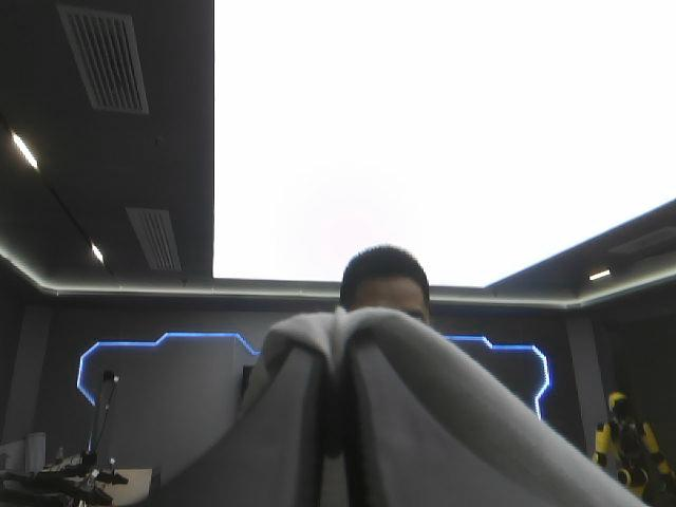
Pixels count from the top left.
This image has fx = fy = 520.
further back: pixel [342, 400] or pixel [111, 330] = Pixel [111, 330].
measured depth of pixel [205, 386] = 417 cm.
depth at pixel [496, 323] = 484 cm.
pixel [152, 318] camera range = 459 cm.
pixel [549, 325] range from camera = 484 cm.
